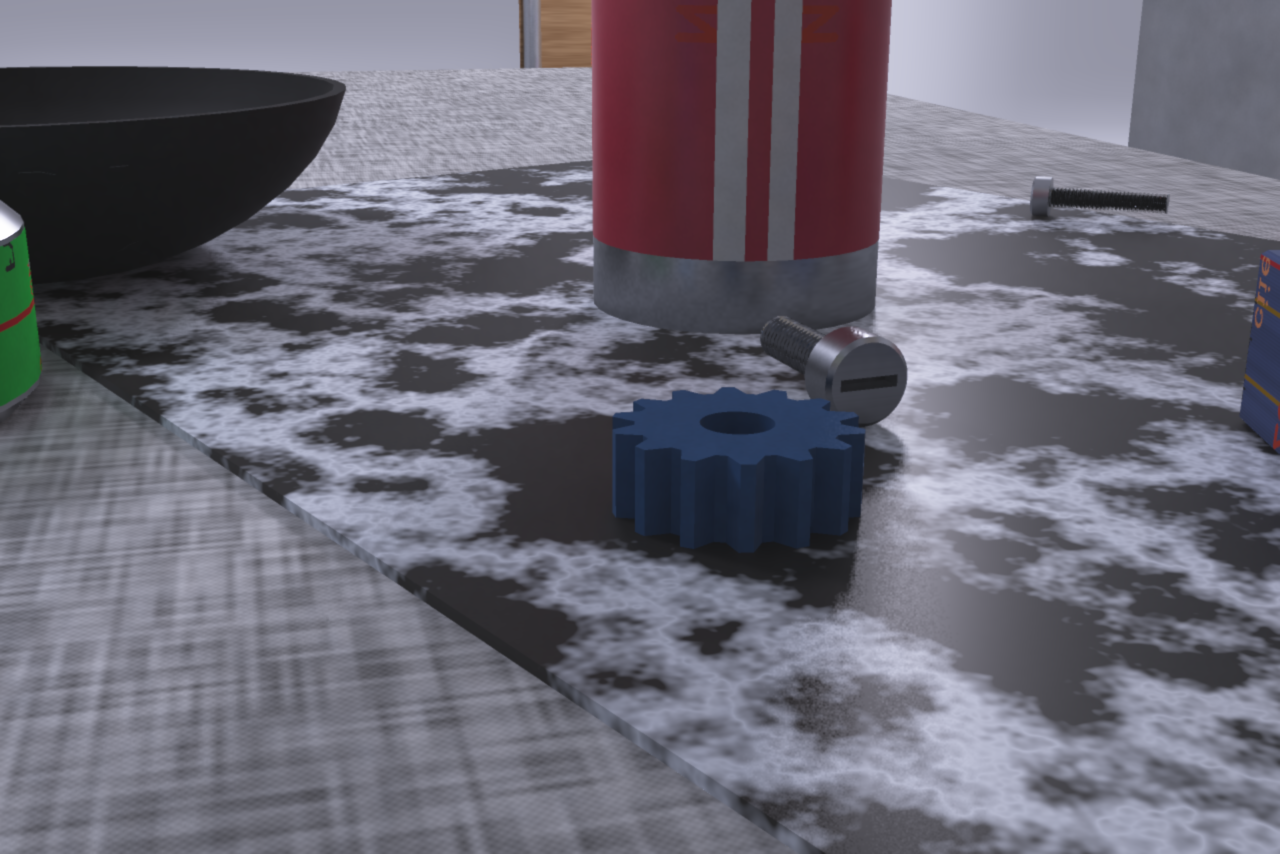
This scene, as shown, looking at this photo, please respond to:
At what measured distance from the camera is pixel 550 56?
7.588 feet

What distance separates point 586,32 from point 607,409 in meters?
2.14

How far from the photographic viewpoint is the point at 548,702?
15.7cm

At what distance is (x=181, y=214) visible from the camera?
0.33 m

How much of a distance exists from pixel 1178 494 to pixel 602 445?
0.281 ft

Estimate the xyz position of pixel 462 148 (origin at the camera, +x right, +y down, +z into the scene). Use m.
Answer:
(-0.071, -0.111, 0.593)

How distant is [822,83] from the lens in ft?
0.95

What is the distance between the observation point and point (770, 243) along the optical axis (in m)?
0.29

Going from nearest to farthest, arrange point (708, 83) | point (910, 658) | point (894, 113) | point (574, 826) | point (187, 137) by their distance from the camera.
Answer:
1. point (574, 826)
2. point (910, 658)
3. point (708, 83)
4. point (187, 137)
5. point (894, 113)

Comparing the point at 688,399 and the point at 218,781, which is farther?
the point at 688,399

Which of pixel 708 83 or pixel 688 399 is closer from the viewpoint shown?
pixel 688 399

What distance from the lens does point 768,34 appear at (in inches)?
11.13

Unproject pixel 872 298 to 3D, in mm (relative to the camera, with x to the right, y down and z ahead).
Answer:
(50, -28, 319)

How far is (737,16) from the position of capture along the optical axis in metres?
0.28

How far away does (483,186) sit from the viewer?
48.7cm

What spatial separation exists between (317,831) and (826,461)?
0.09 m

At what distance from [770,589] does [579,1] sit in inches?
87.25
